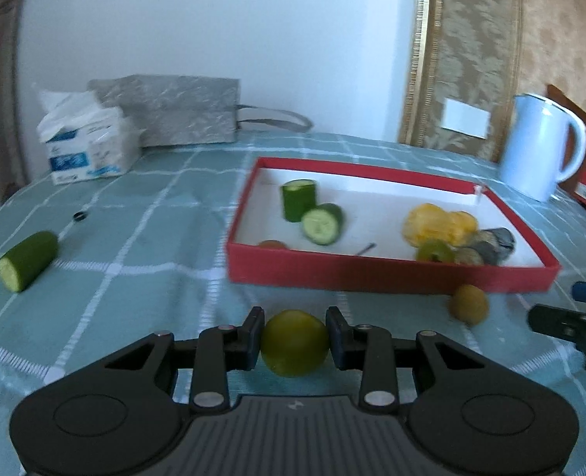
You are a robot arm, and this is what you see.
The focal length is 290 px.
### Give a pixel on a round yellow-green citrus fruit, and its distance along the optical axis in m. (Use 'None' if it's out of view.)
(295, 343), 0.12 meters

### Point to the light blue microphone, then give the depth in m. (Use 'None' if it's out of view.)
None

